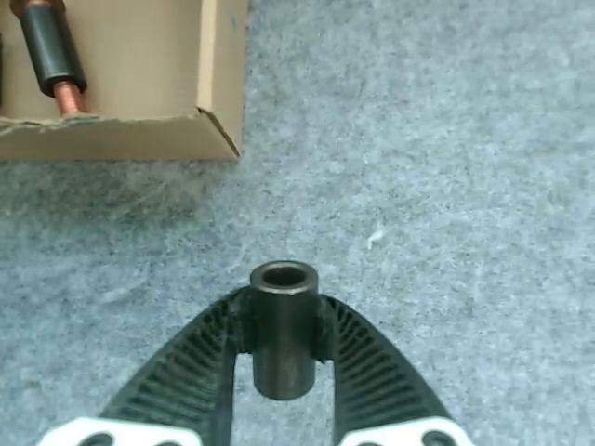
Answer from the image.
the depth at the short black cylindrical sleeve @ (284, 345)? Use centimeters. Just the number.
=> 11.3
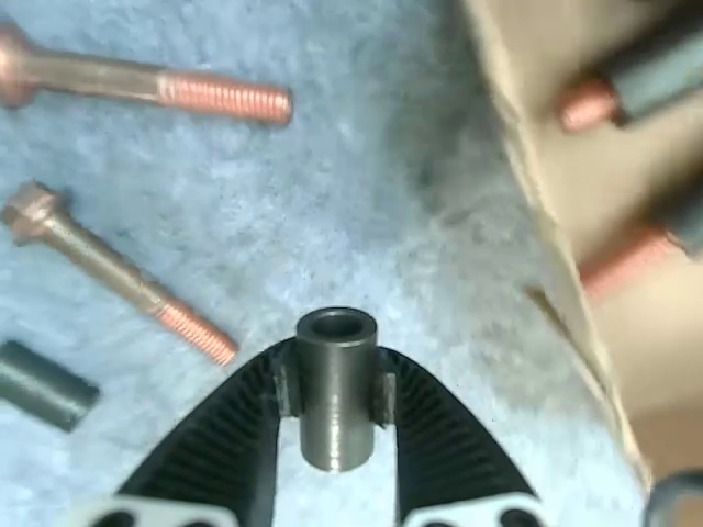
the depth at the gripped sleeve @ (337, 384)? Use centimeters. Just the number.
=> 11.1
